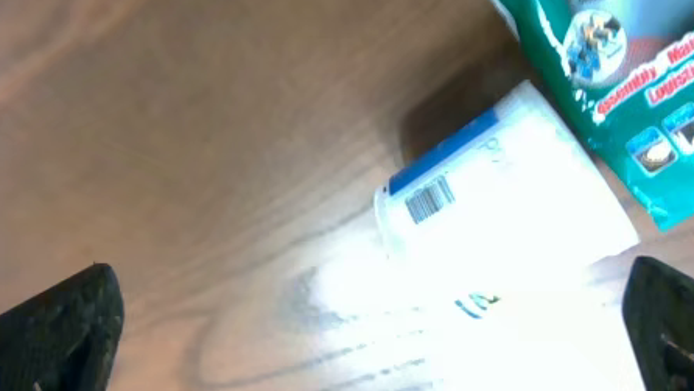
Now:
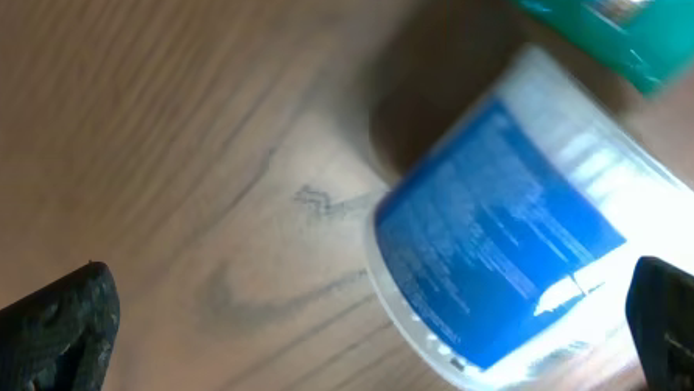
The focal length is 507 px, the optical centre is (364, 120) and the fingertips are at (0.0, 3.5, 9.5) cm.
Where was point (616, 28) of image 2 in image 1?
[647, 172]
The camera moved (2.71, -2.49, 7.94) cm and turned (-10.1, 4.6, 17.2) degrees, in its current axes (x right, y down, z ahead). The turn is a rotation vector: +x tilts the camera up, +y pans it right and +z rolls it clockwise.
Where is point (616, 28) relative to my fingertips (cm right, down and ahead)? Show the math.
In image 1: (647, 172)
Lens distortion: small
With the camera's turn undone = (647, 172) rotated by (10.1, -4.6, -17.2) degrees = (589, 6)
Shift in x = 589 − 616 = -27 px
Pixels from centre = 589 − 364 = 225 px
Depth = (focal length × move right − pixels from centre × move ahead) ÷ shift = (507 × 2.71 − 225 × 7.94) ÷ (-27) = (1373.97 − 1786.5) ÷ (-27) = -412.53 ÷ (-27) = 15.3 cm
Right of the camera = (x − centre x) × depth ÷ focal length = (616 − 364) × 15.3 ÷ 507 = 7.6 cm
Down from the camera = (y − centre y) × depth ÷ focal length = (28 − 120) × 15.3 ÷ 507 = -2.8 cm
From the fingertips = (right, down, depth) − fingertips = (7.6, -2.8, 15.3) − (0.0, 3.5, 9.5) = (7.6, -6.3, 5.8) cm
Between the fingers? no
